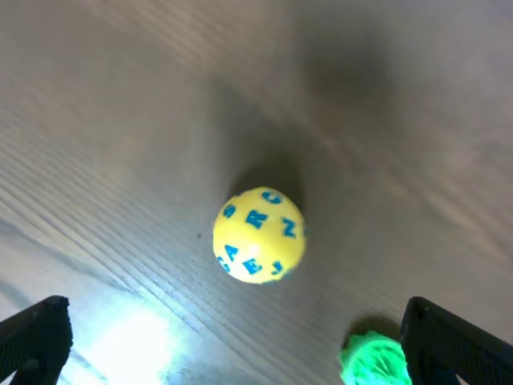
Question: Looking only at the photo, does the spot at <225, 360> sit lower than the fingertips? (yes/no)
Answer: Yes.

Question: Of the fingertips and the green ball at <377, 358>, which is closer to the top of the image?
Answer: The fingertips are nearer the top of the image than the green ball at <377, 358>.

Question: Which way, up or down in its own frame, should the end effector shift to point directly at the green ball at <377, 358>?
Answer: In the end effector's frame, the vertical direction toward the green ball at <377, 358> is down.

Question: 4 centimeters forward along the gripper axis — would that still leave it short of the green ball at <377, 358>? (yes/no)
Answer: yes

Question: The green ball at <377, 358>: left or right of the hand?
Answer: Easy: right.

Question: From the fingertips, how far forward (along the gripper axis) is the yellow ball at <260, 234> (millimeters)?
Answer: Close to 114 millimeters.

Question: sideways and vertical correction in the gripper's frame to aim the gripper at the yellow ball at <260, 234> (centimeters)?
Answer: The gripper should go 1.9 centimeters to the right and 4.7 centimeters down.

